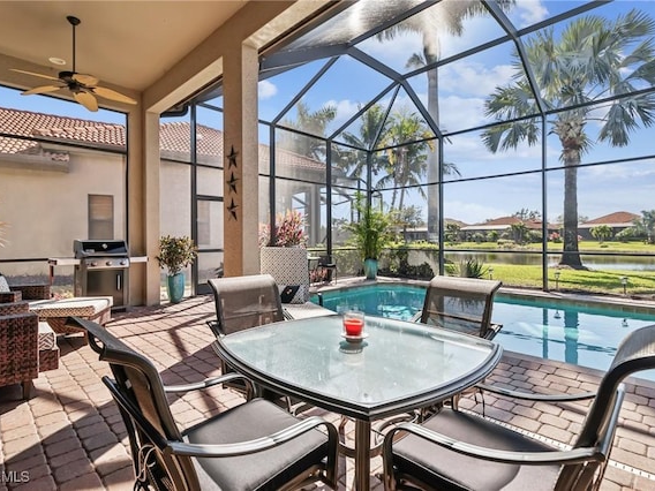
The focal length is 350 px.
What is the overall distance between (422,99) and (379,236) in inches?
140

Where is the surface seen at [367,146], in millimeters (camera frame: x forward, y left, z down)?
(10077, -1125, -2819)

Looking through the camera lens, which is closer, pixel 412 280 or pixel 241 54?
pixel 241 54

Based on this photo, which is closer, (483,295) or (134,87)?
(483,295)

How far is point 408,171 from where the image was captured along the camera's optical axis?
391 inches

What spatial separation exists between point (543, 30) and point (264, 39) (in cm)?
564

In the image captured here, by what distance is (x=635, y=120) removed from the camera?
24.4 feet

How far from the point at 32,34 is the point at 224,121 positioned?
2684mm

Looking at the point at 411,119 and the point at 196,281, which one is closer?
the point at 196,281

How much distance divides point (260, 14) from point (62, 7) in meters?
2.13

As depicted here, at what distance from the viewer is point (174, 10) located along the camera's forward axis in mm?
3760

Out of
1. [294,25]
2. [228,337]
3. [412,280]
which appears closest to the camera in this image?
[228,337]

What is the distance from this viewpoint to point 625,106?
7.39 m

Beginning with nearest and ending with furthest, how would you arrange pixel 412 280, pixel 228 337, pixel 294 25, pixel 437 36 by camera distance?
pixel 228 337 < pixel 294 25 < pixel 437 36 < pixel 412 280

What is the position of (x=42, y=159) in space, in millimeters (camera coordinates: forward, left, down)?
(5363, 4447, -1337)

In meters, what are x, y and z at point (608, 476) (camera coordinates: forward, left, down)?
(1.83, -1.43, 1.18)

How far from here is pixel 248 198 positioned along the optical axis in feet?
12.7

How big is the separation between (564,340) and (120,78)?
7.94m

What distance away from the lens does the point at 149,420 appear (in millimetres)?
1077

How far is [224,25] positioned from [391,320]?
386cm

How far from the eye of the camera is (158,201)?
20.7ft

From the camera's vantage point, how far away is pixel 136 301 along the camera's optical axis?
20.7 ft

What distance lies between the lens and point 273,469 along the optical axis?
4.11ft
